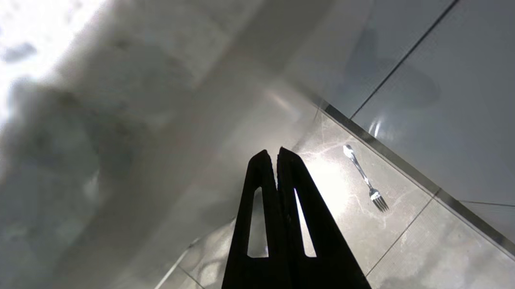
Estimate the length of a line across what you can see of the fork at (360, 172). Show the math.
Actual size ≈ 22.0 cm
Edges: (344, 145), (384, 211)
Apparent size = sqrt((384 - 344)^2 + (211 - 145)^2) = 77 px
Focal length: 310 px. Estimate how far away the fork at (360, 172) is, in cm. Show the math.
Depth = focal length * actual size / apparent size = 310 * 22.0 / 77 = 88.6 cm
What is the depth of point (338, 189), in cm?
89.4
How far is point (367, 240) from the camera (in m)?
0.879
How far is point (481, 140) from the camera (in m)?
0.454
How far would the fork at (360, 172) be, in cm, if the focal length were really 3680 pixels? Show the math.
Depth = focal length * actual size / apparent size = 3680 * 22.0 / 77 = 1051.4 cm
